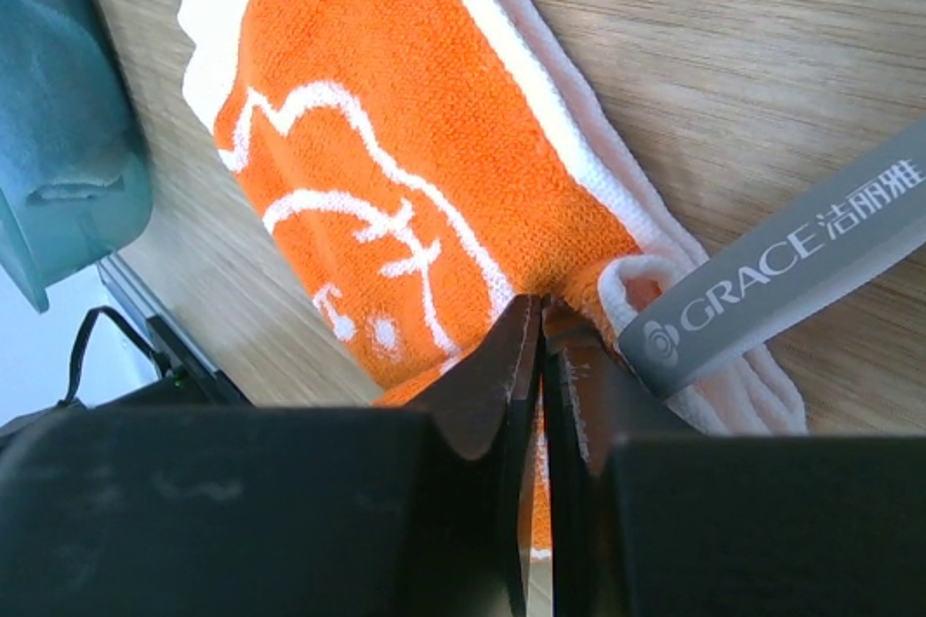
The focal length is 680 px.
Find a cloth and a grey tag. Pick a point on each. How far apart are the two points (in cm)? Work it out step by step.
Cloth: at (433, 164), depth ~ 15.1 cm
Grey tag: at (888, 202), depth ~ 9.1 cm
Offset across the image ~ 7.2 cm
Depth offset = 15.1 - 9.1 = 6.0 cm
Distance = sqrt(offset across the image**2 + depth offset**2) = sqrt(7.2**2 + 6.0**2) = 9.4 cm
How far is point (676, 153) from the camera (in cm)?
12.2
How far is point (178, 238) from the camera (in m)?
0.416
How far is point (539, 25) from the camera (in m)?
0.132
